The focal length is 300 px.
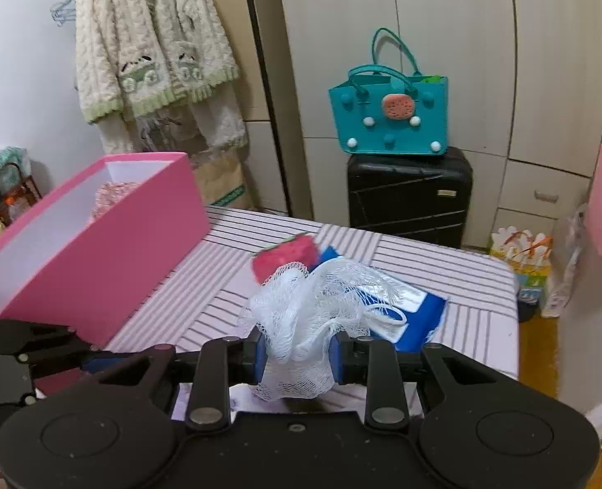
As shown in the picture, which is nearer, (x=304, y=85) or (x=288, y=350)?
(x=288, y=350)

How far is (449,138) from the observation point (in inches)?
33.48

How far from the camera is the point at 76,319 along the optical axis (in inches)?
8.76

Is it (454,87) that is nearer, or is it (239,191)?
(454,87)

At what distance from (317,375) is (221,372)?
0.065m

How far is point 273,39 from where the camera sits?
86.7cm

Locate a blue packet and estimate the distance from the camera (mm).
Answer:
(422, 314), 233 mm

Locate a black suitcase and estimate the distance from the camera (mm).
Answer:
(409,194), 780 mm

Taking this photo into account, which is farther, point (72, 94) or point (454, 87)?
point (72, 94)

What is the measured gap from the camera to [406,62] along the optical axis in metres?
0.756

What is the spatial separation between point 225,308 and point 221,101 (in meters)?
1.058

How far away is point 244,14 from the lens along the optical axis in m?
0.901

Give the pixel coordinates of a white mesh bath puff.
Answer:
(302,306)

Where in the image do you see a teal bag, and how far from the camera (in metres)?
(388, 119), 0.733 metres

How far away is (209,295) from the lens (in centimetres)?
30.0

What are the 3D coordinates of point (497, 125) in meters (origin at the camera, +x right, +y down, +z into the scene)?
(0.598, -0.367, 0.752)

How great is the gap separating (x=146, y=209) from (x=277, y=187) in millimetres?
1104

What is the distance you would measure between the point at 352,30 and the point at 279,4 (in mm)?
267

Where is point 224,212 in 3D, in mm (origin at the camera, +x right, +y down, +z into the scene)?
(-106, -46, 422)

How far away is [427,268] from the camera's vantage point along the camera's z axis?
29.3 cm

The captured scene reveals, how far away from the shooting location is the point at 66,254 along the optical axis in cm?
20.7
